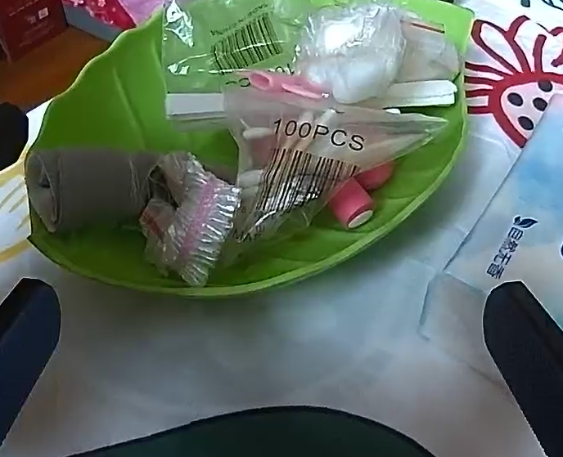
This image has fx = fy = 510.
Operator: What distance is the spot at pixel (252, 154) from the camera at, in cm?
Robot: 18.3 centimetres
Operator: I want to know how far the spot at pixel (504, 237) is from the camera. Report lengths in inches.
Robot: 6.1 inches
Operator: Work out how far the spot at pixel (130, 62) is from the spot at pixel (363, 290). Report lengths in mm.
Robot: 160 millimetres
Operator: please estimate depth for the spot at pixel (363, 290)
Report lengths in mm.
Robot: 200 millimetres
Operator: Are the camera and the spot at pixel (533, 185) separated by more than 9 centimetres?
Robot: yep
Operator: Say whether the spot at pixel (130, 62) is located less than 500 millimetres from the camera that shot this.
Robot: yep
